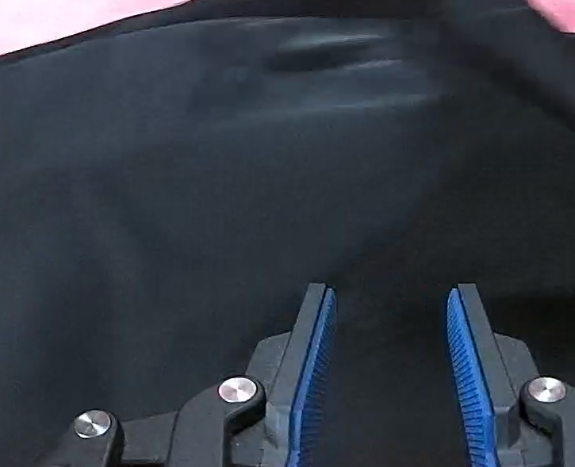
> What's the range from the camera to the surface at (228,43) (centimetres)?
21.2
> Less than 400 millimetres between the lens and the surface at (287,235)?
Yep
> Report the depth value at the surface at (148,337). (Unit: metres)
0.166
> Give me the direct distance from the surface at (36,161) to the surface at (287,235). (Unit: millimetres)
112
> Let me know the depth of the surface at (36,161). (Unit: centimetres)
18.6
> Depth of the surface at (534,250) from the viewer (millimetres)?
181
